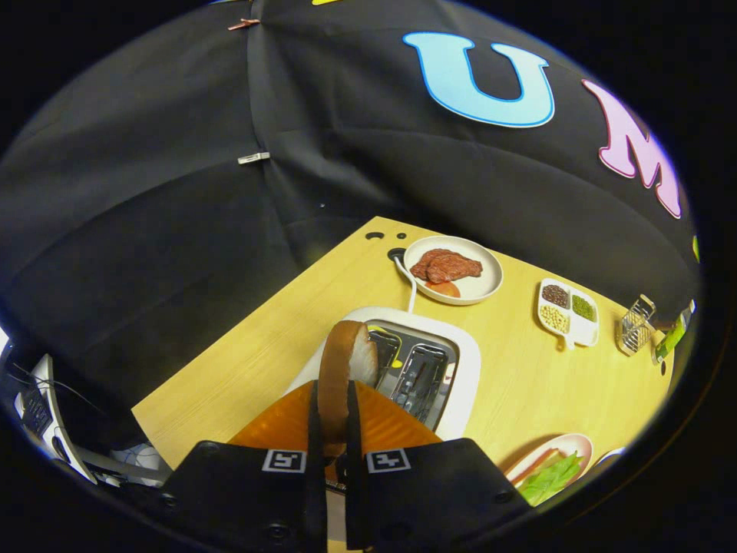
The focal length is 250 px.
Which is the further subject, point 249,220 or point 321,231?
point 321,231

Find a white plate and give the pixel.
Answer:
(489,269)

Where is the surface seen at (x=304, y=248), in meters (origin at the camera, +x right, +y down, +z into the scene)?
(-0.227, -0.117, 0.875)

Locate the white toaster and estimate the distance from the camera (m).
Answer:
(454, 362), 0.170 m

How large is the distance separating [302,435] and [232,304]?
79.4cm

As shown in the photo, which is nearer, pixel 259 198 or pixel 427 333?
pixel 427 333

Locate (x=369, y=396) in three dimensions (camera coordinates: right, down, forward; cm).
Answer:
(0.2, 7.0, 11.4)

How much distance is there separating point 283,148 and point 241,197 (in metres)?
0.222

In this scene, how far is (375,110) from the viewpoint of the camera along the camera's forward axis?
51.9cm

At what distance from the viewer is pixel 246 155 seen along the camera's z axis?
0.613 m

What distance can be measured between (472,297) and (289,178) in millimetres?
677

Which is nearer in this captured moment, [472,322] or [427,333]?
[427,333]

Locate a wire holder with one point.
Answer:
(634, 323)

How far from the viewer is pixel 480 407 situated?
272mm

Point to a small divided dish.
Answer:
(569, 312)

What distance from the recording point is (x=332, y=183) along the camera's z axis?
0.729m

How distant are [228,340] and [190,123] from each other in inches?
24.97

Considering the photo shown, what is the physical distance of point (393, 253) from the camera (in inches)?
22.51

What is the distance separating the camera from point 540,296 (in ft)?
1.367

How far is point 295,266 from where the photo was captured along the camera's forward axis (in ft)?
3.074

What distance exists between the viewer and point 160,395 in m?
0.247
